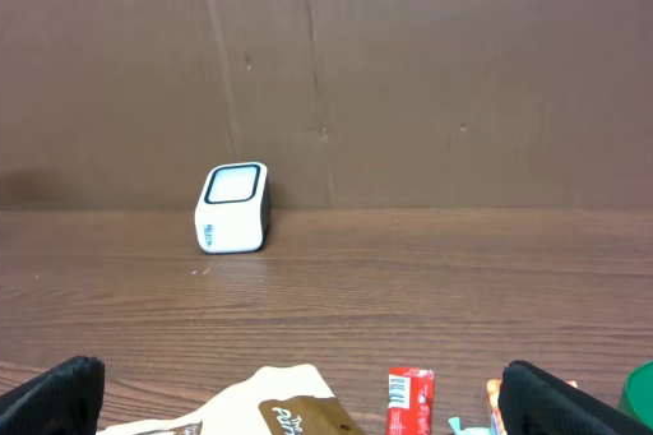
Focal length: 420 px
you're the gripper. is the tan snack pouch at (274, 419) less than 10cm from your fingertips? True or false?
false
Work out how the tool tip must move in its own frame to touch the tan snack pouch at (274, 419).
left by 2.0cm, down by 15.7cm, forward by 12.4cm
